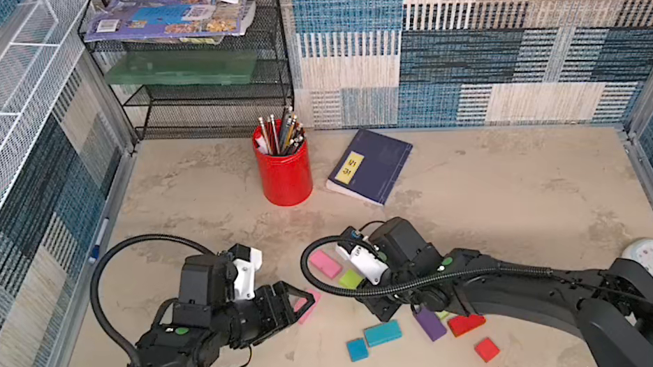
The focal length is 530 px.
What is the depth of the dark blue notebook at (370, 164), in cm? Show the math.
True size ~ 14.9 cm
Endpoints: (339, 151), (401, 177)
Size in the image = sqrt((401 - 339)**2 + (177 - 151)**2) = 67 px
Depth = focal length * true size / size in the image = 530 * 14.9 / 67 = 117.9 cm
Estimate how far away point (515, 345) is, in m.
0.912
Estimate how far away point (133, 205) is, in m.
1.114
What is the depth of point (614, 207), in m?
1.105
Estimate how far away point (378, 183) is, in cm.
112.8
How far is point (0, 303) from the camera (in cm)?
82.6
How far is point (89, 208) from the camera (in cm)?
111.0
